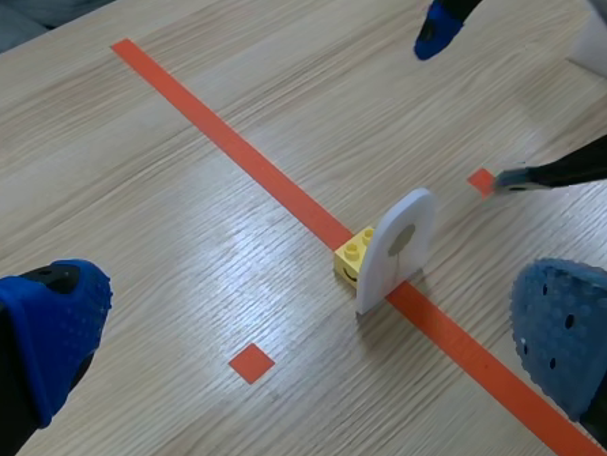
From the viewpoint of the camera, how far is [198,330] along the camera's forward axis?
0.325 m

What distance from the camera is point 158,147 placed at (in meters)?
0.417

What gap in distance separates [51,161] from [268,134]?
0.564ft

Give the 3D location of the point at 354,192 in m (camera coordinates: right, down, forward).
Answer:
(0.036, -0.025, 0.391)

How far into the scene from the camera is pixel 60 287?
0.310 ft

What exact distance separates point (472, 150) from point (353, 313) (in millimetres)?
169

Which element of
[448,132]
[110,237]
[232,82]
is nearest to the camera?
[110,237]

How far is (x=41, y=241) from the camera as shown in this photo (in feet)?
1.197

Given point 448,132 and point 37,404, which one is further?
point 448,132

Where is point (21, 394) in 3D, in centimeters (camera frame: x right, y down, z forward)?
(-4.7, 2.8, 8.5)

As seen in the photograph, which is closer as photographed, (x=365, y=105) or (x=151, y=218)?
(x=151, y=218)

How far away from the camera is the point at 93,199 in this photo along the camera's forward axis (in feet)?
1.270

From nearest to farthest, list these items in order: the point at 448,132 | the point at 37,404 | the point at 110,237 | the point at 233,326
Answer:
the point at 37,404
the point at 233,326
the point at 110,237
the point at 448,132

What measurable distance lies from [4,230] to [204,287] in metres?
0.157

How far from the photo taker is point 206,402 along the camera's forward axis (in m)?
0.298

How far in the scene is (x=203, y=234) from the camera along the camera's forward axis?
1.206 feet

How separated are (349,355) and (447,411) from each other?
6.2 cm

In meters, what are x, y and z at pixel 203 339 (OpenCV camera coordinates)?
(-0.061, 0.068, 0.321)

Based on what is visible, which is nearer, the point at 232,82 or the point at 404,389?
the point at 404,389

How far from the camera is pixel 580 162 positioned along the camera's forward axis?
267 mm

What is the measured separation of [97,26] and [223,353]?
1.200 ft

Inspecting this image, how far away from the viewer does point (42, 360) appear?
8.8 centimetres

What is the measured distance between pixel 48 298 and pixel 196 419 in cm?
22.5
